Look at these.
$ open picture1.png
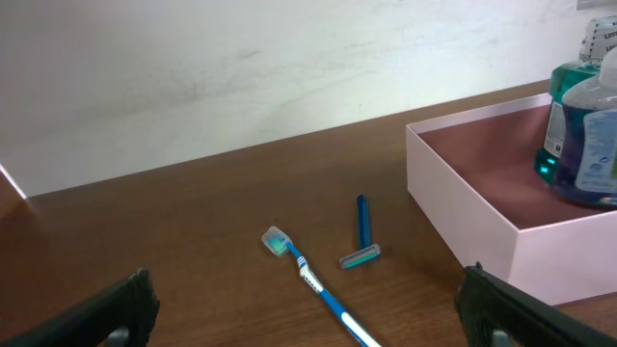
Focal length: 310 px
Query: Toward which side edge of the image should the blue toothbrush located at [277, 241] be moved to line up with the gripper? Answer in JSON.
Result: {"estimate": "right"}
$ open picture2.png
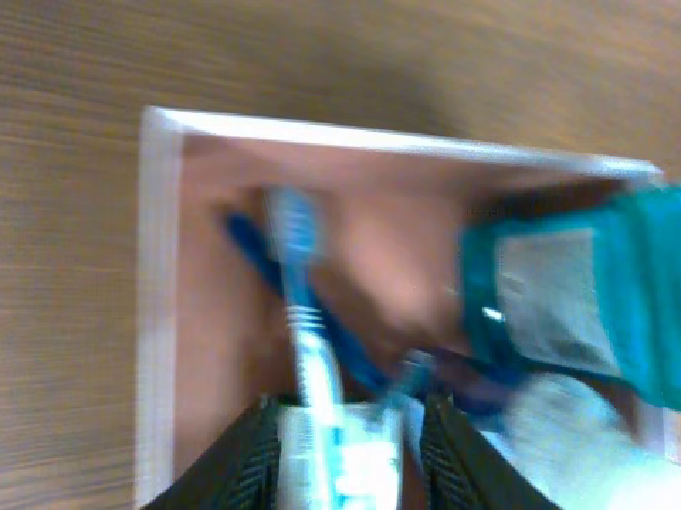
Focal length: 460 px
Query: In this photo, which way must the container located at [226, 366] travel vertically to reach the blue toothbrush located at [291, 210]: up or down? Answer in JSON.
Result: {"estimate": "up"}
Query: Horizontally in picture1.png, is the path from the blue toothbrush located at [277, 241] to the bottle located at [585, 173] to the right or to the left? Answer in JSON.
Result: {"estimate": "right"}
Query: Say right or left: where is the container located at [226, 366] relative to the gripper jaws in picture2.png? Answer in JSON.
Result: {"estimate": "left"}
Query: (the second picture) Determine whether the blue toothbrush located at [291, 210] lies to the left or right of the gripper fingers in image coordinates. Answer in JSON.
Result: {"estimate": "left"}
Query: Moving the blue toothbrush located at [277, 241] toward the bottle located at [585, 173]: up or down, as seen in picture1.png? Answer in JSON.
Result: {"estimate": "up"}
